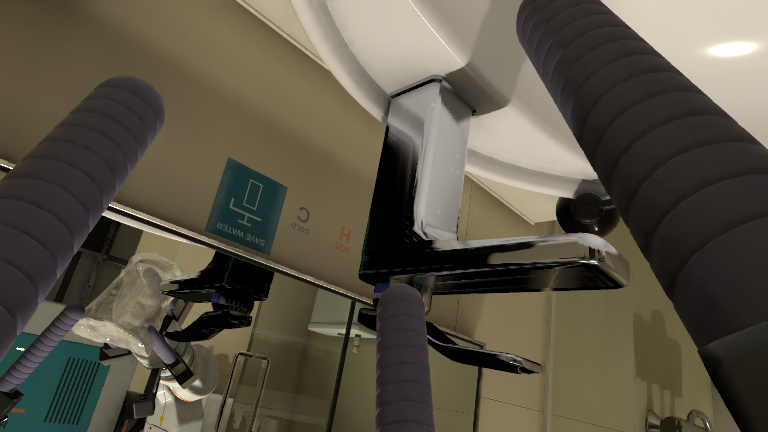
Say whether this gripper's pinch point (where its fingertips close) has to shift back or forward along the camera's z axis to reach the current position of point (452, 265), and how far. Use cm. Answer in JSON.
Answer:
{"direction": "forward", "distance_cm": 12.5}

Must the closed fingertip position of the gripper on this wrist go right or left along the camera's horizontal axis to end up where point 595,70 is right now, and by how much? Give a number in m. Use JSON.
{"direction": "right", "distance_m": 0.039}

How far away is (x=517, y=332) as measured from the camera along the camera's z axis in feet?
2.148

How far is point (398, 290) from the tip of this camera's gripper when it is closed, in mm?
53

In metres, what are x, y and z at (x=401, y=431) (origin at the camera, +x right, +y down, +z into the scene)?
(0.005, 0.057, 0.129)

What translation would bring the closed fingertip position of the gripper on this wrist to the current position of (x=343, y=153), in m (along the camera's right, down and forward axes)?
(-0.032, -0.042, 0.327)

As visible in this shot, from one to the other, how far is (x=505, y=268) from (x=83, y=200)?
196mm

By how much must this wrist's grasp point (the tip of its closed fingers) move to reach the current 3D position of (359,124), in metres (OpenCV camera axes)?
(-0.018, -0.075, 0.349)

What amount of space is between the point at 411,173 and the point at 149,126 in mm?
217

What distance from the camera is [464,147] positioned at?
1.146ft

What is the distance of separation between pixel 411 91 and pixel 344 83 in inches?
1.95

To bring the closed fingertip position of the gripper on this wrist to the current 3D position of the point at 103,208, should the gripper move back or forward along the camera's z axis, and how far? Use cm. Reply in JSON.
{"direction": "back", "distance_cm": 4.3}

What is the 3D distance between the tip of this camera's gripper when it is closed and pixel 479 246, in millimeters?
135

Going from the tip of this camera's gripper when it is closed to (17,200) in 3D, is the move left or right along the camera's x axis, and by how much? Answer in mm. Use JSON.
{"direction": "left", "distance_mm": 55}

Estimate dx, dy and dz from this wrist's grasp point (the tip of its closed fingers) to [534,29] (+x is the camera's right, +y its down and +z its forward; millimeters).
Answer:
(37, -19, -44)

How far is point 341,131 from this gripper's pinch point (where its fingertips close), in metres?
0.337

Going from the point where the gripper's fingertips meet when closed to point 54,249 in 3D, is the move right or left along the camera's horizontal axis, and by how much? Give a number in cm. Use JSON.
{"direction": "left", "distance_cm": 4.9}

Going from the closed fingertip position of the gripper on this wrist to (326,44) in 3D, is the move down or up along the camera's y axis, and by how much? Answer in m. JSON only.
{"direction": "up", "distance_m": 0.092}

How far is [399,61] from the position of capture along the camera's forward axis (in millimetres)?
333

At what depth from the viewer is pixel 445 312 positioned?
54.7 cm
